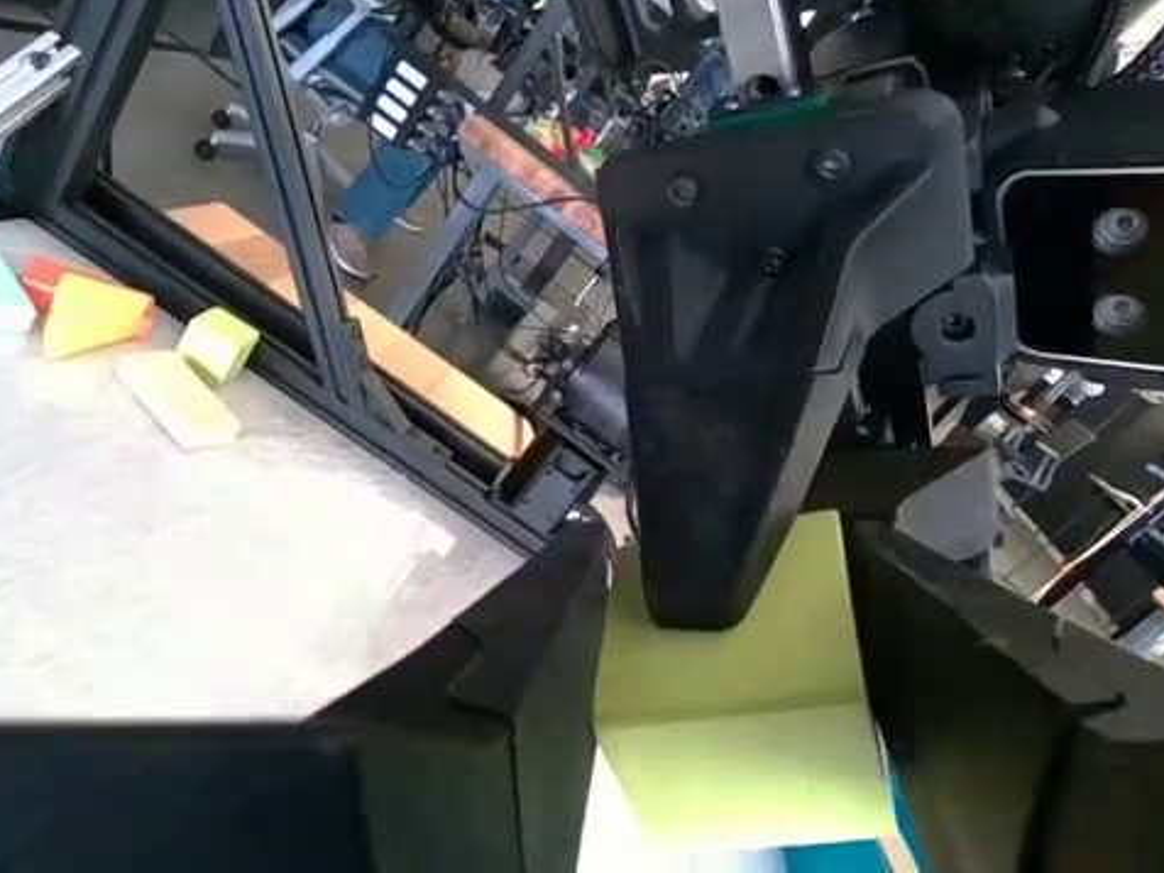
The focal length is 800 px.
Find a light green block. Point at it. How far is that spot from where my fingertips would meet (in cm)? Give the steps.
Where the fingertips would meet: at (714, 571), depth: about 10.9 cm
Light green block: at (734, 729), depth: about 9.1 cm
Forward = object depth - fingertip depth = 9.1 - 10.9 = -1.8 cm
Right of the fingertips: about 0.1 cm
Down from the fingertips: about 1.5 cm
Total distance = sqrt(forward^2 + right^2 + down^2) = sqrt((-1.8)^2 + 0.1^2 + 1.5^2) = 2.3 cm
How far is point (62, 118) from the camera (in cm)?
43.8
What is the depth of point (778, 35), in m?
0.13
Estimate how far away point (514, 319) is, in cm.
287.1
